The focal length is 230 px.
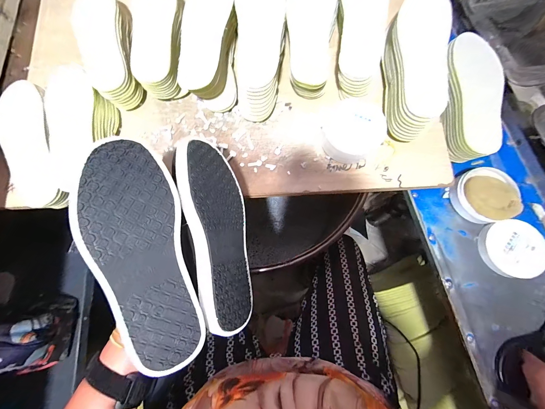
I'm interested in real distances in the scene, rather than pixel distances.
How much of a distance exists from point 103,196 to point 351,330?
42.8 centimetres

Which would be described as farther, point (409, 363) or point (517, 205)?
point (409, 363)

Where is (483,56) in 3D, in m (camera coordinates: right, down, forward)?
(0.414, -0.291, 0.461)

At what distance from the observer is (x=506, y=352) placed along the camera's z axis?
401 mm

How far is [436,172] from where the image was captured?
16.76 inches

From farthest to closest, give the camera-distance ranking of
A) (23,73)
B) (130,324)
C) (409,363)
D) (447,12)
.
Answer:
(409,363)
(23,73)
(447,12)
(130,324)

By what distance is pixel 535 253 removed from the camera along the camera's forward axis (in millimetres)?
419

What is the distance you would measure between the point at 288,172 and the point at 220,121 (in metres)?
0.169

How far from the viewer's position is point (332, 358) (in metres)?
0.396

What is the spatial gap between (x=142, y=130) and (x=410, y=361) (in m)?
0.842

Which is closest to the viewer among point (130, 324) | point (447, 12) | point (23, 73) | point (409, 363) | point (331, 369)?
point (130, 324)

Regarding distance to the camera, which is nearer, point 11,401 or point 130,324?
point 130,324

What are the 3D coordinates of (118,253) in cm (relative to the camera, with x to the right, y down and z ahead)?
(-15.5, 5.0, 23.6)

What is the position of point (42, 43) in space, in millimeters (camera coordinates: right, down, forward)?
(-509, -356, 519)

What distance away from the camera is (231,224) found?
1.043 feet

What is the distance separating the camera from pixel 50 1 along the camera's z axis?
540 mm

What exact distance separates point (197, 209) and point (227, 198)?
0.054 m

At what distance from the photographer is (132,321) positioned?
230 mm

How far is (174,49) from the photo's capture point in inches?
16.69

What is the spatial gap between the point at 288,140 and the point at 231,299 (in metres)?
0.300

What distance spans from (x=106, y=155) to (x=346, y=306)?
0.447m

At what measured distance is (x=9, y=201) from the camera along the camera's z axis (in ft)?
1.448

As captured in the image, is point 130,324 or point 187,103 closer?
point 130,324
